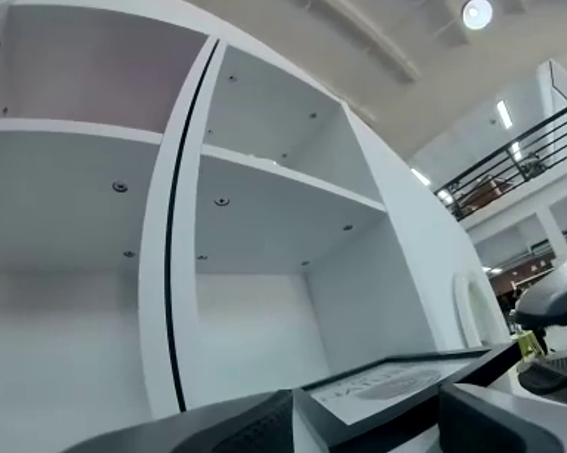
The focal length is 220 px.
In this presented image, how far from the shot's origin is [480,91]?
3253 mm

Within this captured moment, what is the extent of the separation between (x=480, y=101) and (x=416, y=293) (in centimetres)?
551.8

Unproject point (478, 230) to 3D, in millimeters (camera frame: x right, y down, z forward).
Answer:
(3085, -114, 2743)

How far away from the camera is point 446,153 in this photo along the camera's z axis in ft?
14.126

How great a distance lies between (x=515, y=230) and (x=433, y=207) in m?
2.981

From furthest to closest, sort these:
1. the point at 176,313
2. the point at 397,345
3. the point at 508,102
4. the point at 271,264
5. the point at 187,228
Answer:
the point at 508,102
the point at 271,264
the point at 397,345
the point at 187,228
the point at 176,313

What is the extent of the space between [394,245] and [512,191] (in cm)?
390.9

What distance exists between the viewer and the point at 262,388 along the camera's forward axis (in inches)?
12.01

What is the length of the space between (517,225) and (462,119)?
2697 mm

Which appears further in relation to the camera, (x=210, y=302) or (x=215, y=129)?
(x=215, y=129)

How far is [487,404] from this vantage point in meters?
0.032

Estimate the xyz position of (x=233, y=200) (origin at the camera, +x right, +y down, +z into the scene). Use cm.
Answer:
(-5.6, -2.9, 26.5)

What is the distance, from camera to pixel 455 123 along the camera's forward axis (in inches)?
150.79

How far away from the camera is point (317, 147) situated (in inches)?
20.93

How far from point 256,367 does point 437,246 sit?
1.121 meters

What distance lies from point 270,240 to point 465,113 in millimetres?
5436

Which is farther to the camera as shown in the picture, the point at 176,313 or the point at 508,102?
the point at 508,102

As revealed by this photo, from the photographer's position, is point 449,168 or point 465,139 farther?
point 449,168

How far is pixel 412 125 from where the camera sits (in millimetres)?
4347

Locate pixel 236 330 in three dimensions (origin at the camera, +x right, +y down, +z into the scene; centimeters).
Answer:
(-8.4, 16.3, 34.7)

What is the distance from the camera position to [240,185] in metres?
0.250

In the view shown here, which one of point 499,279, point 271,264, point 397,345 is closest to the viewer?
point 397,345

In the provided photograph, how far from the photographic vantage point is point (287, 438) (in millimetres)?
62
